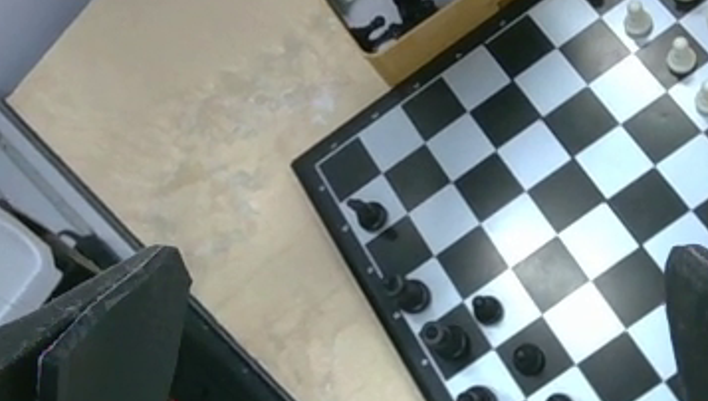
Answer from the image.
Q1. Guess how far pixel x=221, y=237 is from the lens. (Unit: meters)
A1. 0.569

Q2. Guess how far pixel x=381, y=342 is from the lens. (Unit: meters)
A2. 0.503

Q3. Guess how far pixel x=536, y=320 is from the lens. (Unit: meters)
A3. 0.454

